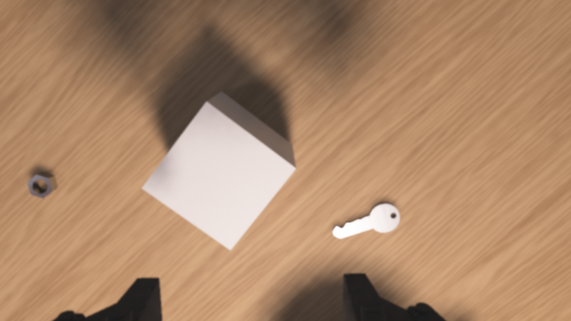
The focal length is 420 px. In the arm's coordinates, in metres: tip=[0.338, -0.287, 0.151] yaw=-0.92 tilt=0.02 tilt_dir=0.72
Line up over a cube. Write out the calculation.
Cube: at (223, 170)
Spot straight below the gripper: (263, 197)
Error right in the picture ≈ -0.017 m
Error up in the picture ≈ 0.032 m
Picture right, in the arm's axes = (cos(yaw), sin(yaw)) = (cos(-0.92), sin(-0.92)) = (0.606, -0.796)
Picture up, in the arm's axes = (-sin(yaw), cos(yaw)) = (0.796, 0.606)
Move = error right × picture right + error up × picture up = -0.017 × (0.606, -0.796) + 0.032 × (0.796, 0.606) = (0.015, 0.033) m
Goal = tip + move = (0.338, -0.287) + (0.015, 0.033) = (0.353, -0.254) m
Length of the move = √(0.015² + 0.033²) = 0.036 m
Already lined up (within 0.02 m)? 0.036 ≥ 0.02, so no
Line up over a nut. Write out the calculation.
Nut: at (37, 188)
Spot straight below the gripper: (263, 197)
Error right in the picture ≈ -0.133 m
Error up in the picture ≈ 0.009 m
Picture right, in the arm's axes = (cos(yaw), sin(yaw)) = (cos(-0.92), sin(-0.92)) = (0.606, -0.796)
Picture up, in the arm's axes = (-sin(yaw), cos(yaw)) = (0.796, 0.606)
Move = error right × picture right + error up × picture up = -0.133 × (0.606, -0.796) + 0.009 × (0.796, 0.606) = (-0.073, 0.111) m
Goal = tip + move = (0.338, -0.287) + (-0.073, 0.111) = (0.265, -0.176) m
Length of the move = √((-0.073)² + 0.111²) = 0.133 m
Already lined up (within 0.02 m)? 0.133 ≥ 0.02, so no
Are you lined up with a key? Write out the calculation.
Key: at (371, 221)
Spot straight below the gripper: (263, 197)
Error right in the picture ≈ 0.065 m
Error up in the picture ≈ -0.015 m
Picture right, in the arm's axes = (cos(yaw), sin(yaw)) = (cos(-0.92), sin(-0.92)) = (0.606, -0.796)
Picture up, in the arm's axes = (-sin(yaw), cos(yaw)) = (0.796, 0.606)
Move = error right × picture right + error up × picture up = 0.065 × (0.606, -0.796) + (-0.015) × (0.796, 0.606) = (0.027, -0.061) m
Goal = tip + move = (0.338, -0.287) + (0.027, -0.061) = (0.365, -0.348) m
Length of the move = √(0.027² + (-0.061)²) = 0.067 m
Lined up (within 0.02 m)? 0.067 ≥ 0.02, so no
